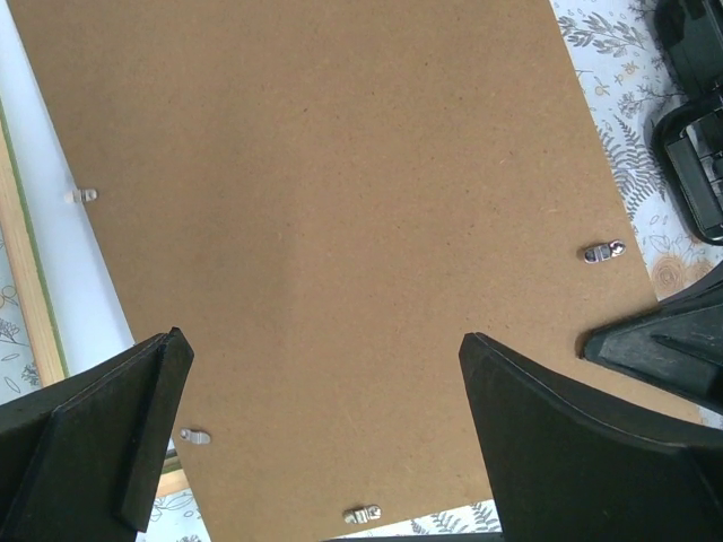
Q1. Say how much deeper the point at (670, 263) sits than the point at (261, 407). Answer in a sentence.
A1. Subtracting the depth of the point at (261, 407) from that of the point at (670, 263) gives 0.188 m.

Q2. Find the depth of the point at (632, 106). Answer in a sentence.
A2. The range from the camera to the point at (632, 106) is 0.468 m.

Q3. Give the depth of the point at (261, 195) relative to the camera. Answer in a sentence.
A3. The estimated depth of the point at (261, 195) from the camera is 0.285 m.

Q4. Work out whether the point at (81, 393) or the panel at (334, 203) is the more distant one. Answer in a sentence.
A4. Between the point at (81, 393) and the panel at (334, 203), the more distant from the lens is the panel at (334, 203).

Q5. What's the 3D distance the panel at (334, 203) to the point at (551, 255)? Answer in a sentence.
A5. Measured point to point, the panel at (334, 203) and the point at (551, 255) are 0.124 m apart.

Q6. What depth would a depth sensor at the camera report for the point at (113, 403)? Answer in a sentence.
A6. The distance between the lens and the point at (113, 403) is 0.095 m.

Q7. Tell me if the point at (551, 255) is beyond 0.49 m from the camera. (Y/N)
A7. N

